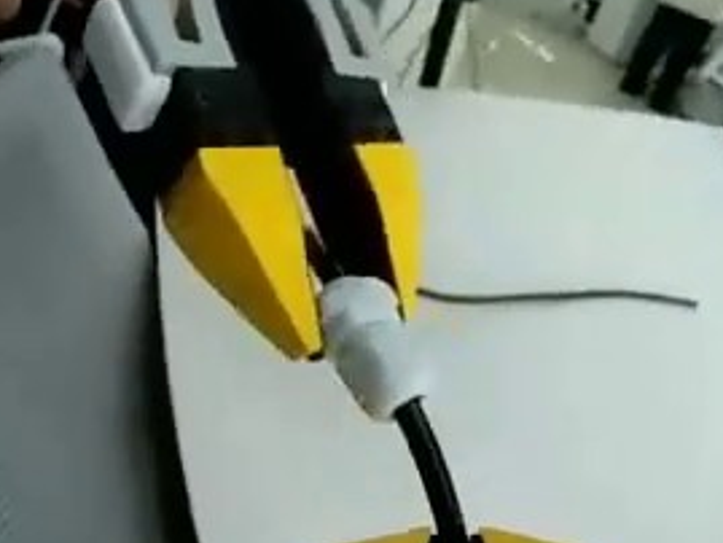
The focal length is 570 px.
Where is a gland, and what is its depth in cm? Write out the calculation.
Pixel: (369, 337)
Edge pixels: (332, 283), (410, 400)
Size in the image = sqrt((410 - 332)^2 + (400 - 283)^2) = 141 px
Real size: about 3.1 cm
Distance from the camera = focal length * real size / size in the image = 570 * 3.1 / 141 = 12.5 cm
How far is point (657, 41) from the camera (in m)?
3.256
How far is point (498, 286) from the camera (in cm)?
44.4
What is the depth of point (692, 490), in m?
0.331
